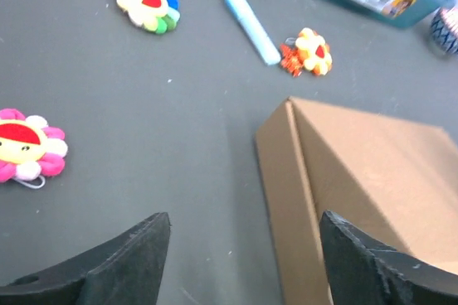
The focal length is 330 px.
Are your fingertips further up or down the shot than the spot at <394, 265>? Up
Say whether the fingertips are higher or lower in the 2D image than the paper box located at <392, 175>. Lower
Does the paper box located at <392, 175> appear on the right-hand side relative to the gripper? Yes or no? Yes
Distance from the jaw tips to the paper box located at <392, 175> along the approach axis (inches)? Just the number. 4
